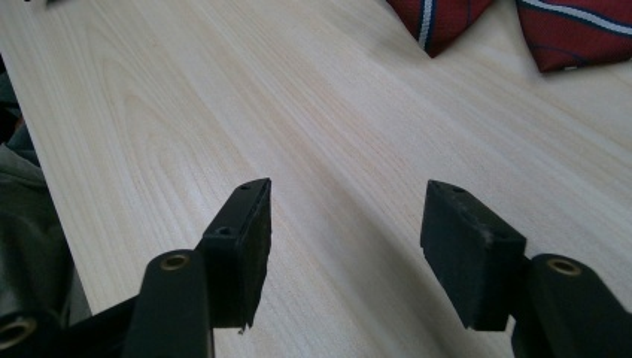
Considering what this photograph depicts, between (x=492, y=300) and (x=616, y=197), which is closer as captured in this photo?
(x=492, y=300)

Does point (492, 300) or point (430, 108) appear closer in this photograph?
point (492, 300)

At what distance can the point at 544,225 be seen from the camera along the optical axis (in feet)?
0.403

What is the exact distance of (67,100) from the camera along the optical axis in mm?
213

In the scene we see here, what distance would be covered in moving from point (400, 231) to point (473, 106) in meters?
0.066

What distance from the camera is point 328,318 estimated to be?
13.1 centimetres

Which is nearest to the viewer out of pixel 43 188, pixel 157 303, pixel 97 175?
pixel 157 303

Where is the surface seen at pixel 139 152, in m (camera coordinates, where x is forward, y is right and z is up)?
(0.183, -0.100, 0.015)

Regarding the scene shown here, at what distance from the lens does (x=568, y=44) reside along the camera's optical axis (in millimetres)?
135

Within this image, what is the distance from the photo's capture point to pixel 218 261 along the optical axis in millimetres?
68

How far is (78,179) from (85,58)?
0.093 metres

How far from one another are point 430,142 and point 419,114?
0.015 metres

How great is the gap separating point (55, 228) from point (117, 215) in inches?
5.11

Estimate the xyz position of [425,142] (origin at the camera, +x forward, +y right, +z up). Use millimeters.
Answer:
(145, 49, 16)

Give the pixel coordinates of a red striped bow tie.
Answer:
(449, 20)

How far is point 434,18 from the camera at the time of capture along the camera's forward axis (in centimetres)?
14.6

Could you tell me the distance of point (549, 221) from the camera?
0.404 feet

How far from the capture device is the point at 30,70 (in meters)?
0.234
